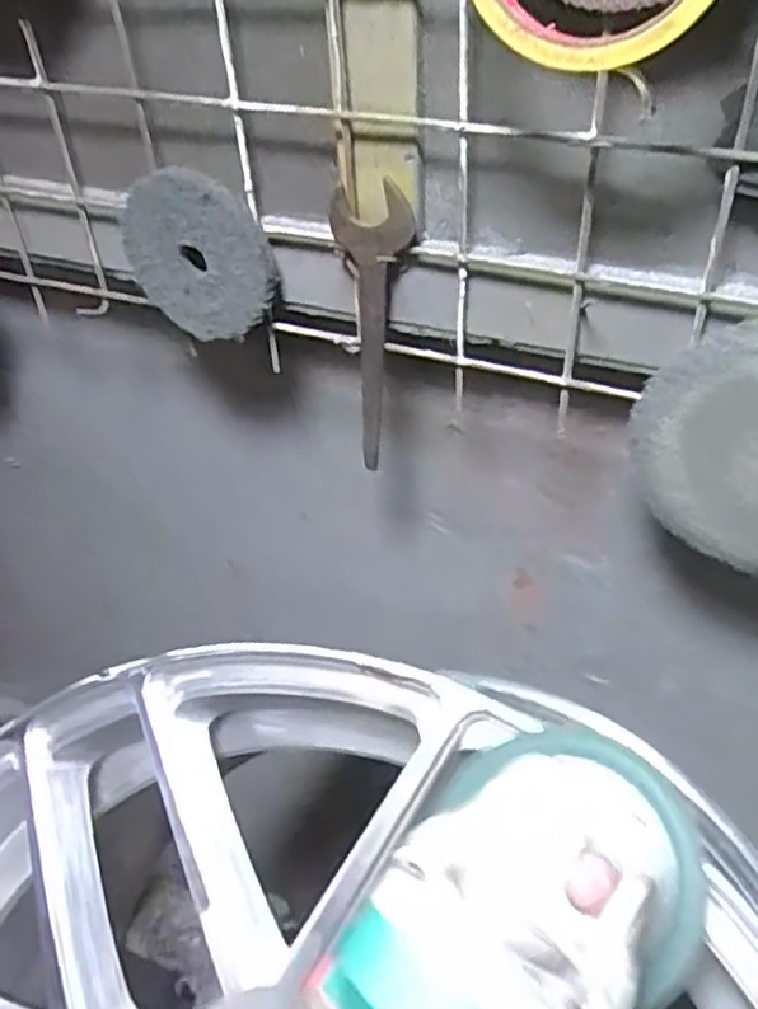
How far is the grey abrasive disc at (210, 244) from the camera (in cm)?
40.9
